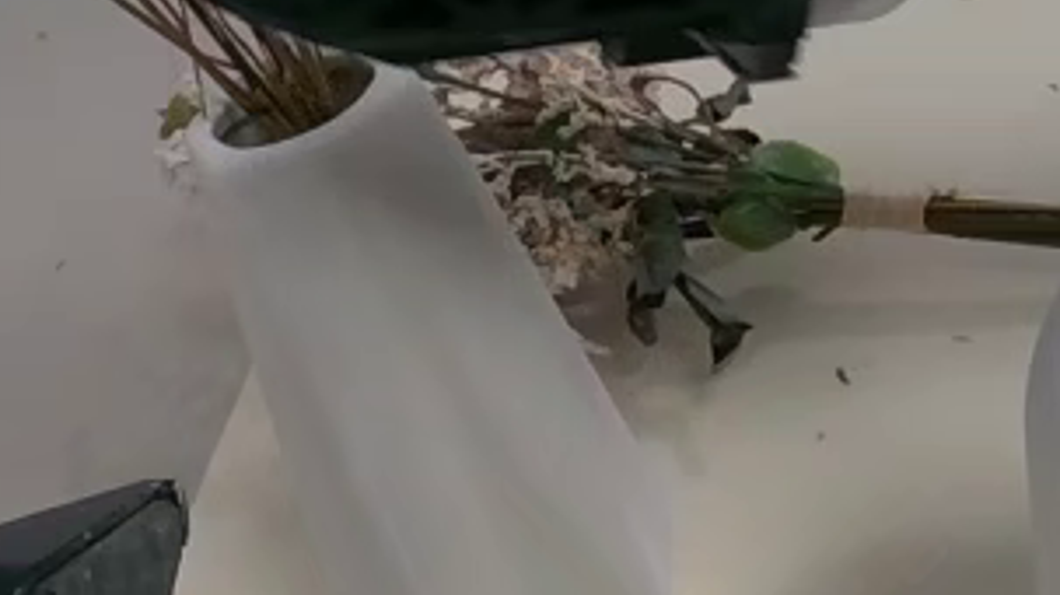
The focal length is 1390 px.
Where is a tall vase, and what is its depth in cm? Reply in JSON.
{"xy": [484, 505], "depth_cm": 26.1}
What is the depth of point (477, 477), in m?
0.258
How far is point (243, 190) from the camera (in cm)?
23.0
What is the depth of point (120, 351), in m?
0.449
